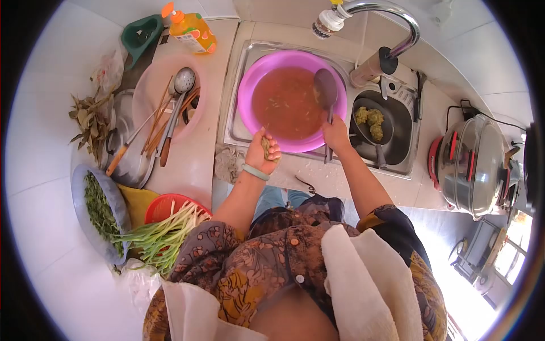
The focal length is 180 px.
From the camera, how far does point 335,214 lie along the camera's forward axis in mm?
412

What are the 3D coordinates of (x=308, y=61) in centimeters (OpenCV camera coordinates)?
(13.1, -36.1, 51.0)

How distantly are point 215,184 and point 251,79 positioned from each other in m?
0.368

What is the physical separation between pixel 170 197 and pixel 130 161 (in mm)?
231

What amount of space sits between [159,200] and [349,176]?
61.4cm

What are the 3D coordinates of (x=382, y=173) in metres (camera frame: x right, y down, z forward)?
(0.395, 0.027, 0.529)

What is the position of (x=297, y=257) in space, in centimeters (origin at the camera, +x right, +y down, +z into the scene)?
(3.6, 12.2, 20.9)

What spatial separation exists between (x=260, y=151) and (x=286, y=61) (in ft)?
1.168

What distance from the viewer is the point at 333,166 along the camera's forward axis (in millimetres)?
545

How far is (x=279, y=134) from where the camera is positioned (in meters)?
0.600

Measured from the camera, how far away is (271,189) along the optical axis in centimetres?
89.5

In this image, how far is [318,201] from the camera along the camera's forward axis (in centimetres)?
50.3

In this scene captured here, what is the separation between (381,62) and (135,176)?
0.888 m

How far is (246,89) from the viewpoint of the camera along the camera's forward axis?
523 mm

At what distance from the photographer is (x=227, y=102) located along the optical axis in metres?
0.531

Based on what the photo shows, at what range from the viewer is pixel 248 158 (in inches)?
16.41

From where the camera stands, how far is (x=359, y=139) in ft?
2.056
